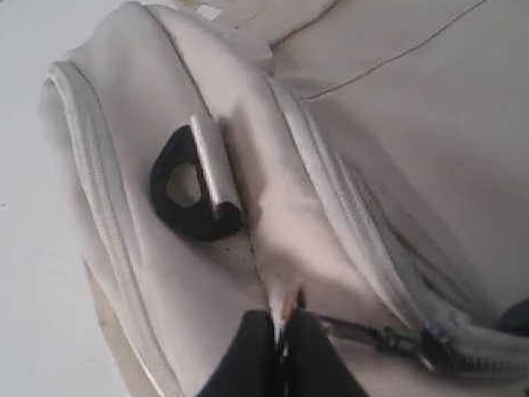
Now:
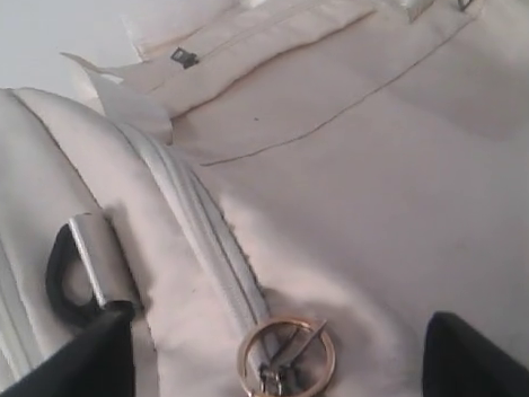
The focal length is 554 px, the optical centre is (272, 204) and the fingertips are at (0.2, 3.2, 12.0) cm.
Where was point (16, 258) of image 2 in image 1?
[123, 155]
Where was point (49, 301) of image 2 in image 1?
[151, 198]
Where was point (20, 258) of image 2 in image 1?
[128, 156]
